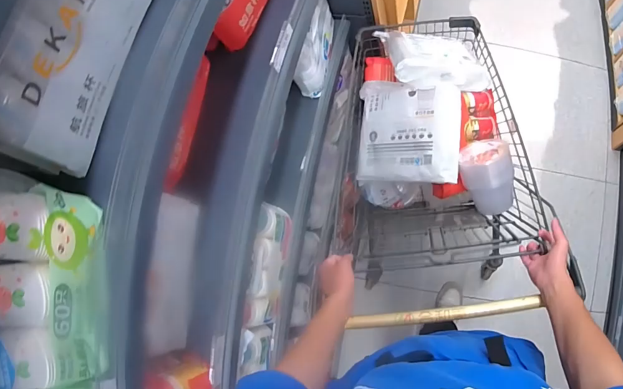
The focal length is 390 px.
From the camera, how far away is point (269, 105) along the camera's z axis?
0.73 m

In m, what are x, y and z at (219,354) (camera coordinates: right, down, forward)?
(-0.189, 0.298, 0.680)

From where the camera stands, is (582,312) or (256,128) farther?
(256,128)

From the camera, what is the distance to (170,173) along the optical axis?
75.4cm

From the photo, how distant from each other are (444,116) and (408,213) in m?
0.45

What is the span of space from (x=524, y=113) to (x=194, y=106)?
1525 mm

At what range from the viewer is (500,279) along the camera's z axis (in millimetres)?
1438

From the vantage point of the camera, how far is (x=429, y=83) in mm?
912

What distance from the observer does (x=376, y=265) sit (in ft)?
5.22

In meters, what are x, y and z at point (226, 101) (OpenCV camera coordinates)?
(-0.193, -0.198, 0.814)

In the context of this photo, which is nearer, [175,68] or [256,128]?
[175,68]

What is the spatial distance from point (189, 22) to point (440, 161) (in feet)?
2.16

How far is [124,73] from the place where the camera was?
48.6 centimetres

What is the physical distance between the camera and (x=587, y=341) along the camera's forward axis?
41.3cm

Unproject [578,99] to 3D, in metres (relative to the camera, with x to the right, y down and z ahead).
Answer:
(1.281, -0.480, 1.507)

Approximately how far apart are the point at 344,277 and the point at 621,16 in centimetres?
185.8

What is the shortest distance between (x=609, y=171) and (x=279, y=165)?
4.997ft

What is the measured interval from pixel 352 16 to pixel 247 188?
0.68 meters

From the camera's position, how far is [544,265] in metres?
0.60

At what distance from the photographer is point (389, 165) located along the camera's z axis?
98.6 centimetres
